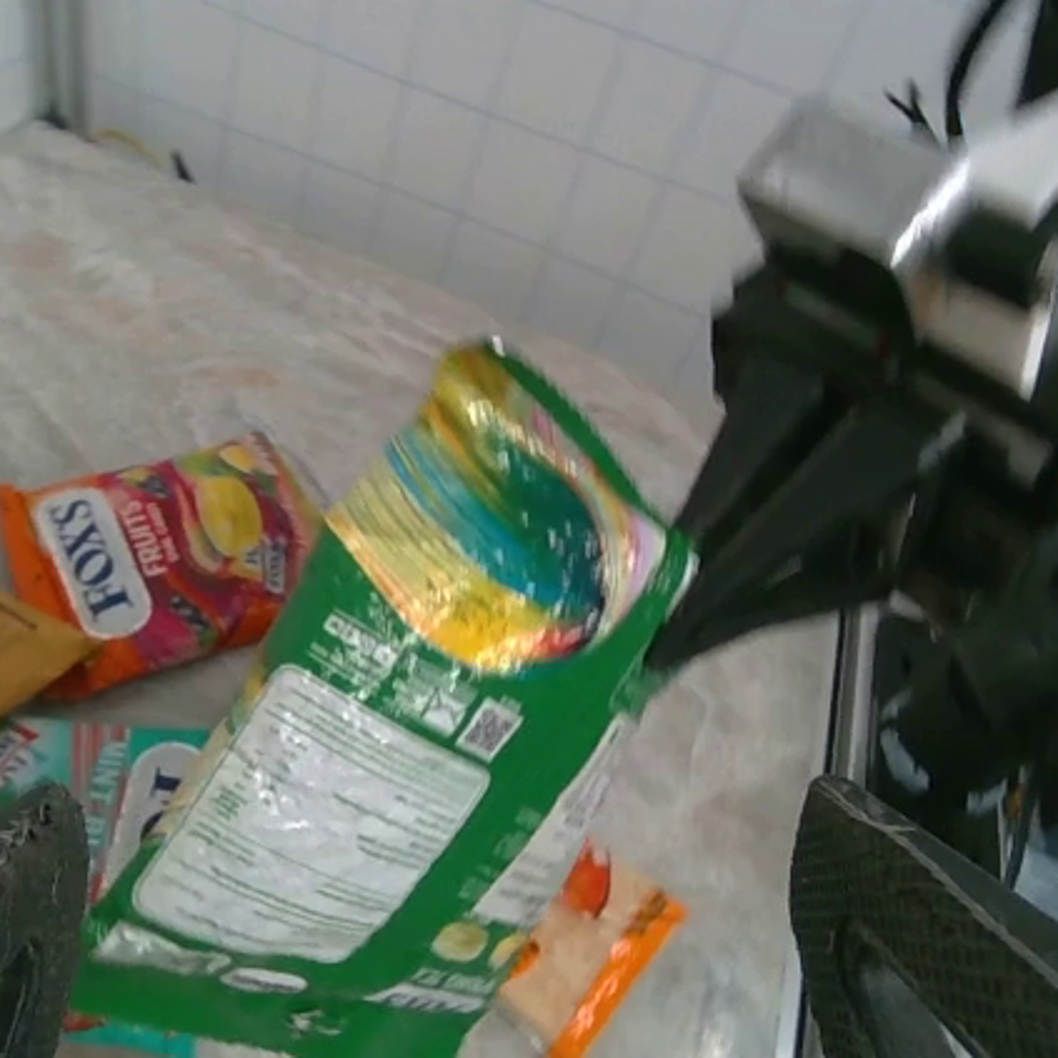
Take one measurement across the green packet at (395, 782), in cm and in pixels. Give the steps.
Physical size ≈ 16.0 cm
Opposite edges: (241, 1041), (599, 440)
Size in pixels = √((599 − 241)² + (1041 − 440)²) = 700 px
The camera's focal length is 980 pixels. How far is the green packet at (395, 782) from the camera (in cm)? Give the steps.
Distance = focal length × physical size / size in pixels = 980 × 16.0 / 700 = 22.4 cm
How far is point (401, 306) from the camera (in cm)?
73.5
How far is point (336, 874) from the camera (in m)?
0.21
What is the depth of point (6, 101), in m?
0.81
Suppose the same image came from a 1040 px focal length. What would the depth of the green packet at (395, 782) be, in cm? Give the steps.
Distance = focal length × physical size / size in pixels = 1040 × 16.0 / 700 = 23.8 cm
